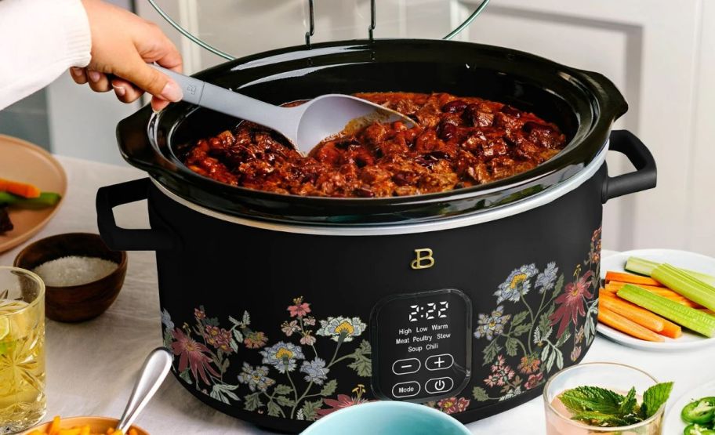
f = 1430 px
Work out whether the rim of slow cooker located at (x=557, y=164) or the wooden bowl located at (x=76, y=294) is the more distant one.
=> the wooden bowl
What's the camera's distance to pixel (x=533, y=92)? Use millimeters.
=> 1176 mm
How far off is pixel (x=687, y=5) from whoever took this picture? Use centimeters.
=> 151.0 cm
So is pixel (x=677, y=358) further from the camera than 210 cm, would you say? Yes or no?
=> no
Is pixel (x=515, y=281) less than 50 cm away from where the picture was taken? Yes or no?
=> no
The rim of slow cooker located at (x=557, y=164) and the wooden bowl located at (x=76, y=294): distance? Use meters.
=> 0.418 m
